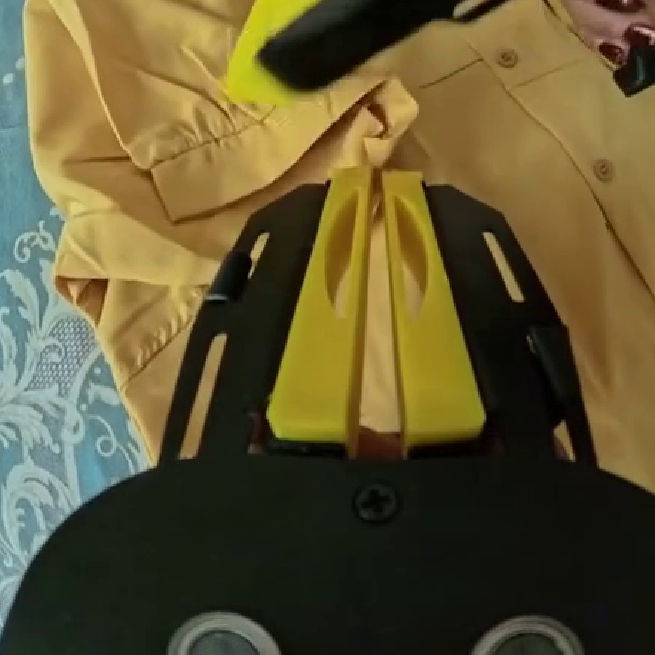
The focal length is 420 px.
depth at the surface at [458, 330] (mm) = 79
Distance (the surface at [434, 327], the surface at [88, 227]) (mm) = 190
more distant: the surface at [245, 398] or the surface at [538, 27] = surface at [538, 27]
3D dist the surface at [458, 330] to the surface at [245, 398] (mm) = 41
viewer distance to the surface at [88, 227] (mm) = 195
